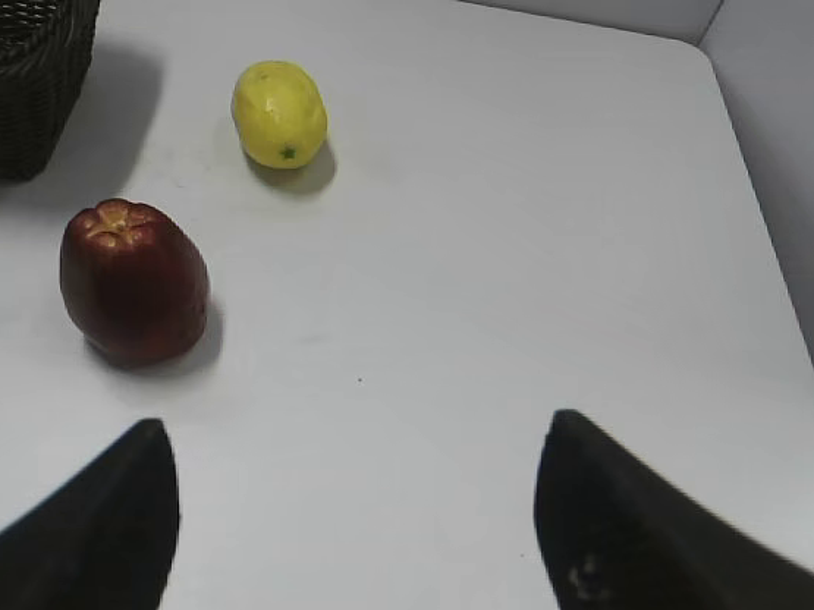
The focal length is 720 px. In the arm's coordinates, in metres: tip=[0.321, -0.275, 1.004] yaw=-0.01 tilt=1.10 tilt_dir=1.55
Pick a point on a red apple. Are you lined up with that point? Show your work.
Red apple: pixel (134, 283)
Where the gripper would land, going straight down: below the picture
Offset right in the picture ≈ -0.102 m
Offset up in the picture ≈ 0.175 m
Picture right, in the arm's axes = (cos(yaw), sin(yaw)) = (cos(-0.01), sin(-0.01)) = (1.000, -0.010)
Picture up, in the arm's axes = (-sin(yaw), cos(yaw)) = (0.010, 1.000)
Move = offset right × picture right + offset up × picture up = -0.102 × (1.000, -0.010) + 0.175 × (0.010, 1.000) = (-0.100, 0.176) m
Target = tip + move = (0.321, -0.275) + (-0.100, 0.176) = (0.221, -0.099) m
Distance to move = √((-0.100)² + 0.176²) = 0.202 m
Lined up (within 0.02 m)? 0.202 ≥ 0.02, so no
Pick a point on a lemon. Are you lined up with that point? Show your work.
Lemon: pixel (280, 112)
Where the gripper would land, going straight down: below the picture
Offset right in the picture ≈ -0.042 m
Offset up in the picture ≈ 0.337 m
Picture right, in the arm's axes = (cos(yaw), sin(yaw)) = (cos(-0.01), sin(-0.01)) = (1.000, -0.010)
Picture up, in the arm's axes = (-sin(yaw), cos(yaw)) = (0.010, 1.000)
Move = offset right × picture right + offset up × picture up = -0.042 × (1.000, -0.010) + 0.337 × (0.010, 1.000) = (-0.039, 0.337) m
Target = tip + move = (0.321, -0.275) + (-0.039, 0.337) = (0.282, 0.062) m
Distance to move = √((-0.039)² + 0.337²) = 0.339 m
Lined up (within 0.02 m)? 0.339 ≥ 0.02, so no
